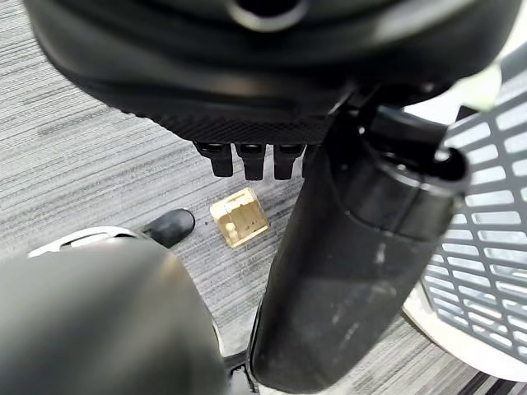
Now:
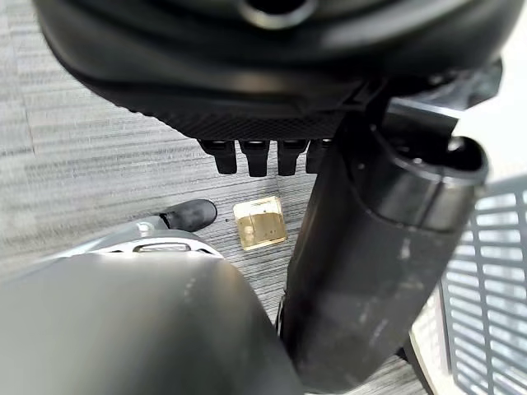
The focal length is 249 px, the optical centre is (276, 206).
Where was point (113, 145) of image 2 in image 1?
[72, 179]
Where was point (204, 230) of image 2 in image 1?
[187, 238]
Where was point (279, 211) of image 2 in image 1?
[256, 202]
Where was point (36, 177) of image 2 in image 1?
[7, 230]
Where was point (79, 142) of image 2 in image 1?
[38, 185]
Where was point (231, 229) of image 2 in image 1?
[214, 230]
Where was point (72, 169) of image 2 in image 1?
[39, 213]
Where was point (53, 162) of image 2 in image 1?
[19, 211]
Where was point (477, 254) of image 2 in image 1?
hidden
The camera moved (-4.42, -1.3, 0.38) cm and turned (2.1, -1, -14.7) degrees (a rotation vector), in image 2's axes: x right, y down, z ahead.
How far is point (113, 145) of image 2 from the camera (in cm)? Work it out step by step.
Same point in image 1: (72, 179)
Lens distortion: small
Corrected for the turn = (72, 179) rotated by (-2.1, 1, 14.7) degrees = (93, 139)
Disparity in x = 93 - 113 = -20 px
Pixels from centre = 93 - 276 = -183 px
Depth = (focal length · move right - pixels from centre · move ahead) / disparity = (249 · (-4.42) - (-183) · 0.38) / (-20) = (-1100.58 - (-69.54)) / (-20) = -1031.04 / (-20) = 51.6 cm
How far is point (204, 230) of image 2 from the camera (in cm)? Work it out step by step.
Same point in image 1: (187, 238)
Lens distortion: small
Corrected for the turn = (187, 238) rotated by (-2.1, 1, 14.7) degrees = (185, 224)
Disparity in x = 185 - 204 = -19 px
Pixels from centre = 185 - 276 = -91 px
Depth = (focal length · move right - pixels from centre · move ahead) / disparity = (249 · (-4.42) - (-91) · 0.38) / (-19) = (-1100.58 - (-34.58)) / (-19) = -1066 / (-19) = 56.1 cm
